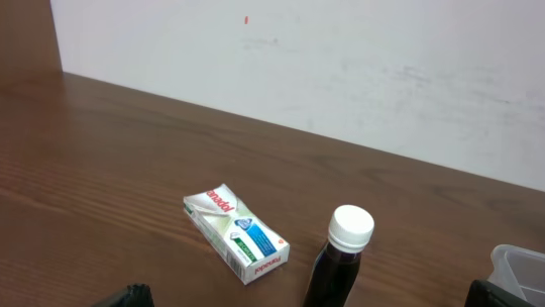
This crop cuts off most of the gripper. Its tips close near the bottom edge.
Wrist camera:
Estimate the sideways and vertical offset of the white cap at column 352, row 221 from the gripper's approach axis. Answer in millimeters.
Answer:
35 right; 49 down
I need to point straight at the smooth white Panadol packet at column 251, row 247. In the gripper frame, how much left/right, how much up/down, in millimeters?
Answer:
45 left; 110 down
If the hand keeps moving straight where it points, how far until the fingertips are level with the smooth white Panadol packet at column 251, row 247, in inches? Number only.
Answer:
6.6
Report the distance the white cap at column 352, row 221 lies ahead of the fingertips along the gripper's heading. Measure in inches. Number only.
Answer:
4.6
